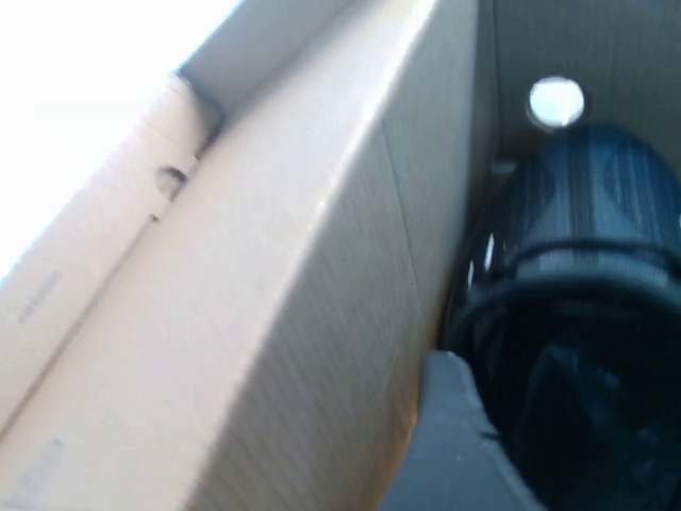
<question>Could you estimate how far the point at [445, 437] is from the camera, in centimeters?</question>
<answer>8.4 centimeters</answer>
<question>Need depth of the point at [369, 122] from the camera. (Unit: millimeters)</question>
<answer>185 millimeters</answer>
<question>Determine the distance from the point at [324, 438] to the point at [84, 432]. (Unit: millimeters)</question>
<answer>71 millimeters</answer>
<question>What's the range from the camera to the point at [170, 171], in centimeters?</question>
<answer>37.2 centimeters</answer>
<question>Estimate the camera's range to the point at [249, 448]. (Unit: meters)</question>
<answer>0.142 meters</answer>
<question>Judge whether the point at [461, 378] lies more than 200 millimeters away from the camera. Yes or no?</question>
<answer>no</answer>
